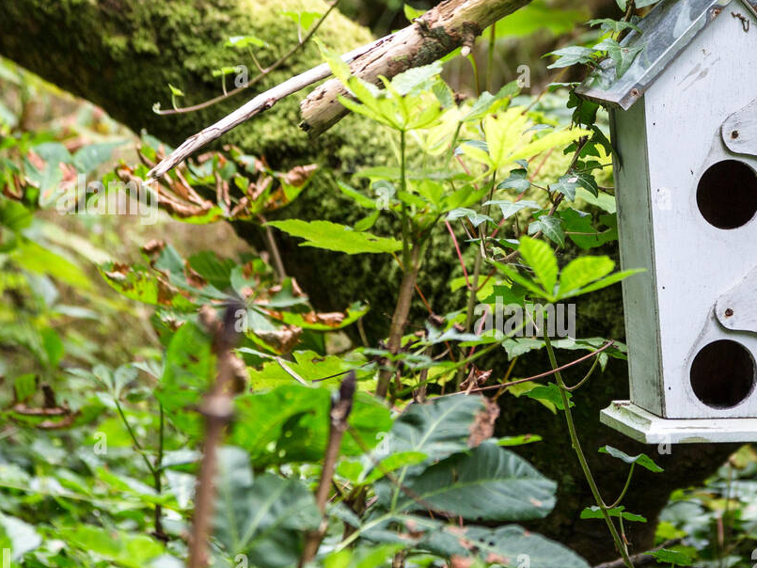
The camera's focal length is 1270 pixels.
Do you think the bare dead branch seen at [250, 112] or the thin twig seen at [199, 526] is closer to the camera? Answer in JSON.
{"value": "thin twig"}
Checking: how far is the birdhouse base seen at [699, 428] from the thin twig seen at [199, 526], in millimeters? Roughly is fine. Answer in JSON.
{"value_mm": 381}
